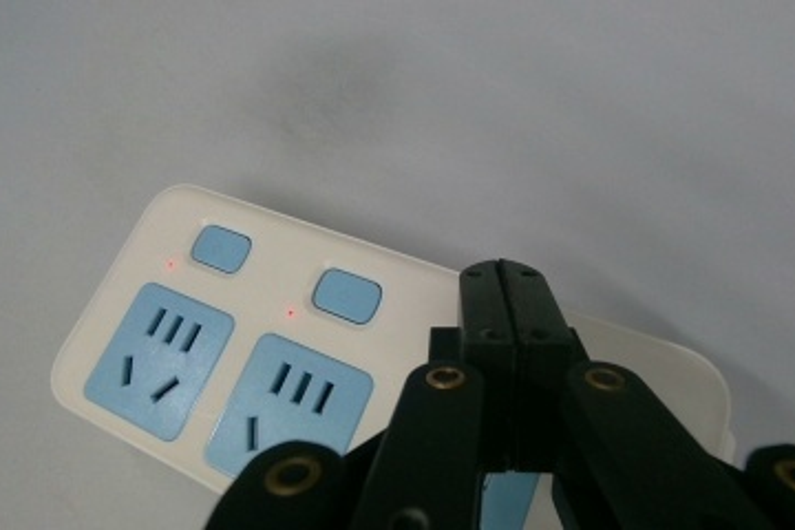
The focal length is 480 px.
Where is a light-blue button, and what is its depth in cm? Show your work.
Pixel: (221, 246)
Edge pixels: (214, 266), (228, 230)
Size in the image = sqrt((228 - 214)^2 + (266 - 230)^2) = 39 px
Physical size: about 1.1 cm
Distance from the camera = focal length * physical size / size in the image = 480 * 1.1 / 39 = 13.5 cm
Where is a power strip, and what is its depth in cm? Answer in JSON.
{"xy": [244, 347], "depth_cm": 12.3}
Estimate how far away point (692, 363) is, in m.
0.10
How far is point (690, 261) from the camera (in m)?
0.14
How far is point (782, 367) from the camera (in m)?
0.12
